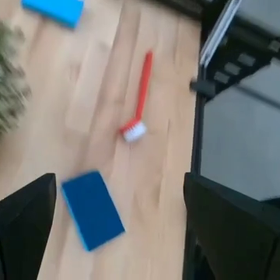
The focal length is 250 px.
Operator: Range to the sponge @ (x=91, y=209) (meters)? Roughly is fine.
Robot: 0.36
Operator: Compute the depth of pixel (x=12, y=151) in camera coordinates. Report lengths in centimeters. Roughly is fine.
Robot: 35
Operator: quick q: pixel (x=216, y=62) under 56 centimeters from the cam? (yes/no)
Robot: no
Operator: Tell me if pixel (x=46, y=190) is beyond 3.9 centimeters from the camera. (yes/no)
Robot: yes
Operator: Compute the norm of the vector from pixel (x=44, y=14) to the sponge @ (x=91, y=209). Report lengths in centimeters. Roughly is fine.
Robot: 36
